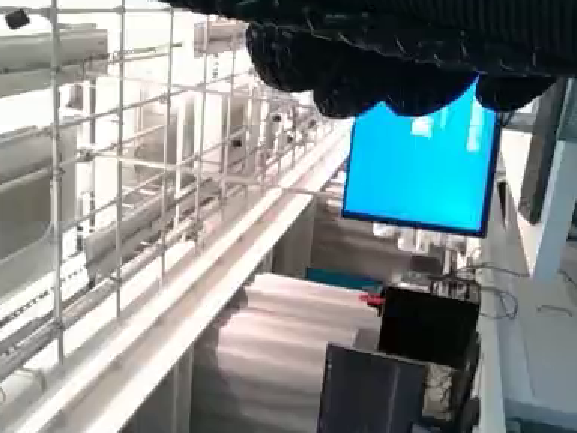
camera-to-point (570, 35) distance = 5.7 cm
point (553, 62) to point (511, 56) straight line = 0.4 cm
point (553, 62) z-depth = 6.0 cm
distance camera to point (552, 0) = 5.6 cm
point (484, 26) observed depth = 6.1 cm
depth reading for point (543, 26) = 5.8 cm
